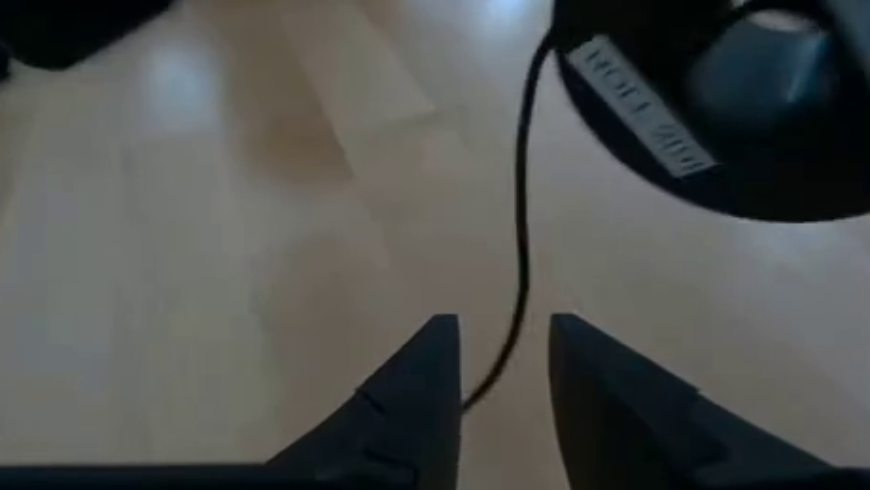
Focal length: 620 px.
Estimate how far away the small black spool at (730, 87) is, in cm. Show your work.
True span ≈ 4.2 cm
Edges: (637, 173), (823, 4)
Apparent span = √((823 - 637)² + (173 - 4)²) = 251 px
Distance from the camera = focal length · true span / apparent span = 620 · 4.2 / 251 = 10.4 cm
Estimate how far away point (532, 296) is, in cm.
17.8
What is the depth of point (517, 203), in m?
0.209
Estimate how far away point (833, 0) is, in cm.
8.1
